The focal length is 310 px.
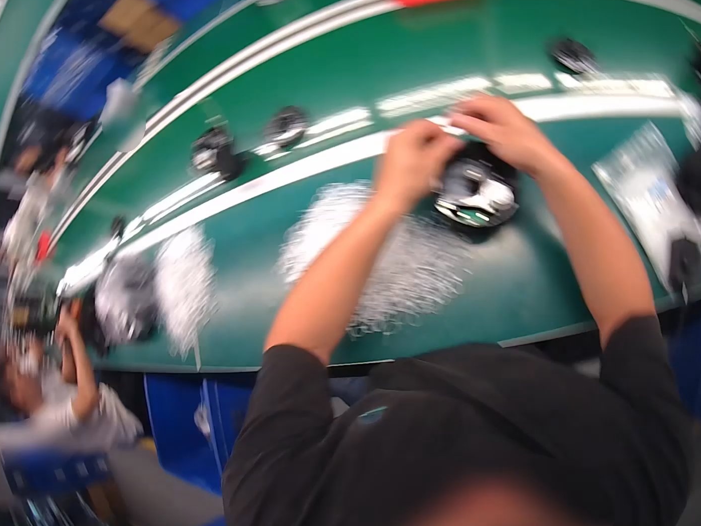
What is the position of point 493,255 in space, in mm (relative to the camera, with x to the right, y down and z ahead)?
(212, -14, 422)

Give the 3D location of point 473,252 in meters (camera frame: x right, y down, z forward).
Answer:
(0.182, -0.017, 0.432)

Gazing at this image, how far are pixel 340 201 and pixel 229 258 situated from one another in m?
0.272

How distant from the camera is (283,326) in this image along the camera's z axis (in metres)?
0.362

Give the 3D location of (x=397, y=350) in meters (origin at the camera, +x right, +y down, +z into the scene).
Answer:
(0.072, 0.133, 0.455)

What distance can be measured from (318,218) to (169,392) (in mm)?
902

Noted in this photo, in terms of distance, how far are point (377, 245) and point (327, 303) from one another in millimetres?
90

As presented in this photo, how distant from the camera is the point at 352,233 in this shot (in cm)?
35.9

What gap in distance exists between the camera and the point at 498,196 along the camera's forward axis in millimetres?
343

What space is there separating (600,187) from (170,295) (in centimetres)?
91.3

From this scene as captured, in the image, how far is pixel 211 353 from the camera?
0.598 m

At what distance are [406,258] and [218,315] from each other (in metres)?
0.403

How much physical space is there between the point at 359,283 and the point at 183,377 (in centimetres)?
89.8

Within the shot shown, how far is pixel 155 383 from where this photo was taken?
0.929 m

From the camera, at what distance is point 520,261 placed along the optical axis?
0.407 metres

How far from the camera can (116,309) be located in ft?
2.190

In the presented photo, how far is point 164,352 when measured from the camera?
2.165ft

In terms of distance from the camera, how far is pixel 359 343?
1.566 feet
